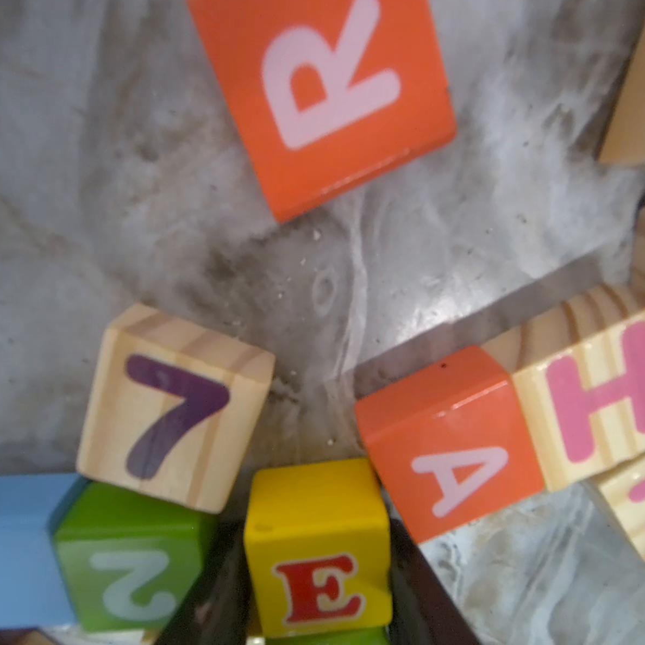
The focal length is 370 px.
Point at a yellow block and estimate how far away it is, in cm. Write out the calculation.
Position in the image: (317, 548)
Edges: (245, 553), (390, 544)
Apparent size = sqrt((390 - 245)**2 + (553 - 544)**2) = 145 px
Real size ~ 2.9 cm
Depth = focal length * real size / apparent size = 370 * 2.9 / 145 = 7.4 cm
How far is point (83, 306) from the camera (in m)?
0.074
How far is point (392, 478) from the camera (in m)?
0.073
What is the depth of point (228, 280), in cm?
7.4
